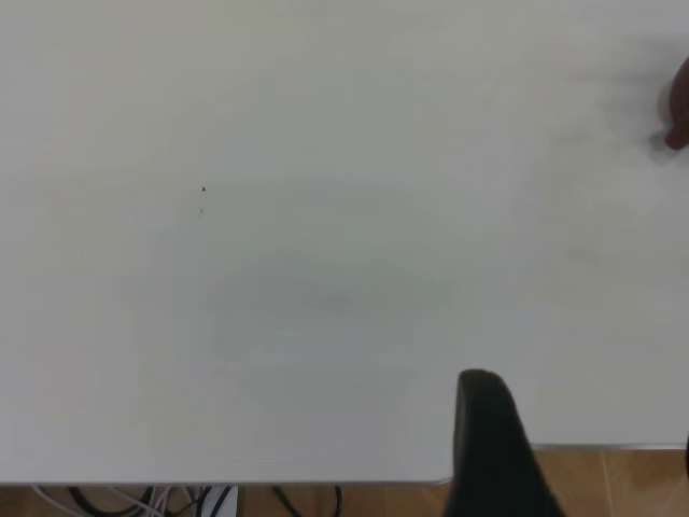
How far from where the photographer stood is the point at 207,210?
0.55m

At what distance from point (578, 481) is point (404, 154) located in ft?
4.02

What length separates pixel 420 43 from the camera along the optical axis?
2.046 ft

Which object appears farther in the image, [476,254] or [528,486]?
[476,254]

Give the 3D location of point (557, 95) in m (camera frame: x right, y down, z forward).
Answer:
(0.184, -0.154, 0.595)

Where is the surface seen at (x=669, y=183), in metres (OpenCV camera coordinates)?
(0.264, -0.069, 0.554)

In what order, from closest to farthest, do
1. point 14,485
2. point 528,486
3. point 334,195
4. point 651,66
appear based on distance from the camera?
point 528,486, point 14,485, point 334,195, point 651,66

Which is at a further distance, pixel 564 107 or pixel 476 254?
pixel 564 107

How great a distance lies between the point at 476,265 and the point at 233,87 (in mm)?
276

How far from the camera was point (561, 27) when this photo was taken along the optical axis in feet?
2.06

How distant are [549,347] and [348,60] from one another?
1.044ft

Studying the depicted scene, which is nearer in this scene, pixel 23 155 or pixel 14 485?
pixel 14 485

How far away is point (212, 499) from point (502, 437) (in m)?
1.65

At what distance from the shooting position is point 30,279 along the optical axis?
0.53 m

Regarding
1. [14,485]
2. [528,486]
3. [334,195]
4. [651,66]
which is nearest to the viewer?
[528,486]

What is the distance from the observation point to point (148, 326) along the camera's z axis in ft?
1.67

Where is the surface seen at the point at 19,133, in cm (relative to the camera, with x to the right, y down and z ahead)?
(-29.3, -11.8, 58.9)

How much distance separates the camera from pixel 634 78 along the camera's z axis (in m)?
0.60

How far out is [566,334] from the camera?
501 mm

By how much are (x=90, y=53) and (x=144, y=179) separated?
0.16 metres

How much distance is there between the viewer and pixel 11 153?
580mm

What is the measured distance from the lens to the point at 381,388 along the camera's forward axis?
19.14 inches

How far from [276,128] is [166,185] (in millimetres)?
108
